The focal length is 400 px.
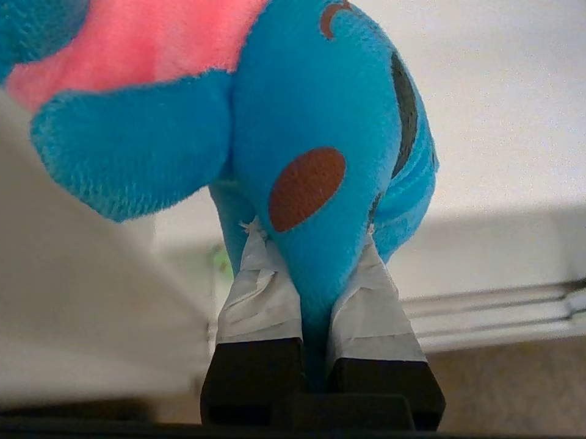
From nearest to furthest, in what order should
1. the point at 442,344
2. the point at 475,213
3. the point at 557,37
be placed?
1. the point at 475,213
2. the point at 557,37
3. the point at 442,344

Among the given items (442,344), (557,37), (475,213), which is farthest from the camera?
(442,344)

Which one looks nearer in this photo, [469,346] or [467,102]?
[467,102]

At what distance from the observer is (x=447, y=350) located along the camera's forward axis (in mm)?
822

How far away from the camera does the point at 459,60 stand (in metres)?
0.493

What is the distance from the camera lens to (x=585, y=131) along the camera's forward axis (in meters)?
0.460

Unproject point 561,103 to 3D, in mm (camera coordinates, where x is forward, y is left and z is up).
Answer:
(474, -304, 132)

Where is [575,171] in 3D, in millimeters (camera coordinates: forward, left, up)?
(438, -295, 51)

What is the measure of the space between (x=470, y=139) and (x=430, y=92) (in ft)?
0.238

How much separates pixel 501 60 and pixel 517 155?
13.6 centimetres

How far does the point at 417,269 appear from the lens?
34.36 inches

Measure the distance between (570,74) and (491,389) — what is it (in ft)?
2.122

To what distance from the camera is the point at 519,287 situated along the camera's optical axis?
876 mm

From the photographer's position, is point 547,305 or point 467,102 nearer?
point 467,102

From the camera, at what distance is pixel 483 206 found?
41.6cm

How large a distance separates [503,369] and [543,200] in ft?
1.968

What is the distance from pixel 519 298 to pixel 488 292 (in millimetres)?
66

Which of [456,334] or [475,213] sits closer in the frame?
[475,213]

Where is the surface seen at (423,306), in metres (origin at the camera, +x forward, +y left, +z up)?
(0.845, -0.269, -0.182)

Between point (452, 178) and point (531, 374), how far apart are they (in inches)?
26.53

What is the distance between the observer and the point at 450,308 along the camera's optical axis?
848 millimetres

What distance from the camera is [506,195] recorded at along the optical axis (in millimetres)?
423

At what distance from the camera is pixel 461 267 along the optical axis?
875 mm
